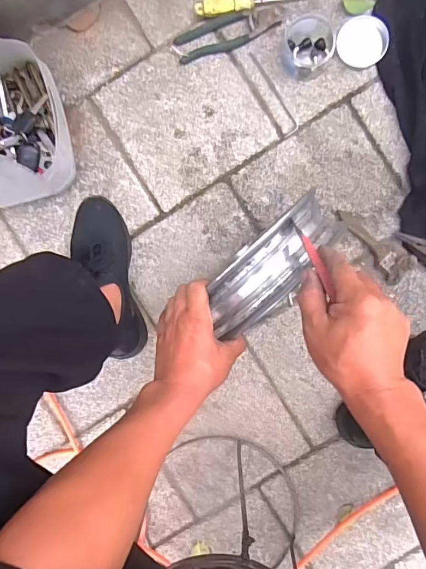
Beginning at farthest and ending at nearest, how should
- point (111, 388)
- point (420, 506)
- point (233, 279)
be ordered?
point (111, 388)
point (233, 279)
point (420, 506)

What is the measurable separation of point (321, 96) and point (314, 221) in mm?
306

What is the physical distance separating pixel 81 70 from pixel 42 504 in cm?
70.0

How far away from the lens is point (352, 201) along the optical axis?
2.449 feet

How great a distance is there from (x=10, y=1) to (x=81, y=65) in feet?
0.442

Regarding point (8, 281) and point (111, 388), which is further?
point (111, 388)

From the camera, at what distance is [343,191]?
0.746 m

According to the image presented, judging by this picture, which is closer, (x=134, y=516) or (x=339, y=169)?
(x=134, y=516)

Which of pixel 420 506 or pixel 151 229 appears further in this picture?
pixel 151 229

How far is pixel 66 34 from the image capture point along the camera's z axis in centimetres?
74.5

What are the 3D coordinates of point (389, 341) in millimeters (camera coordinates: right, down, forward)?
(164, 53, 394)

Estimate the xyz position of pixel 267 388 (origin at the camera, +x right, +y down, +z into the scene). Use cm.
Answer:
(9.9, 18.9, 77.2)

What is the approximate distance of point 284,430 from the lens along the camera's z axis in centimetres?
77.5

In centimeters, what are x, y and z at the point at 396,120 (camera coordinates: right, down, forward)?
(31.5, -28.2, 72.2)

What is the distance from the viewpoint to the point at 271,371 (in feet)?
2.525

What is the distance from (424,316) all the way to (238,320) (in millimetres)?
413

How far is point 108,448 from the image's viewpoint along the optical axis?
0.375m

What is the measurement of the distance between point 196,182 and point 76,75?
284mm

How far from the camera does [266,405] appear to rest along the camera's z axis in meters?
0.773

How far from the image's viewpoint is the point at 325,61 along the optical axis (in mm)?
714

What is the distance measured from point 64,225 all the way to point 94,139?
163 millimetres

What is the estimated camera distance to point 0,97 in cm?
73.1

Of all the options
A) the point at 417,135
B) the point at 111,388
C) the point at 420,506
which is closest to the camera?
the point at 420,506
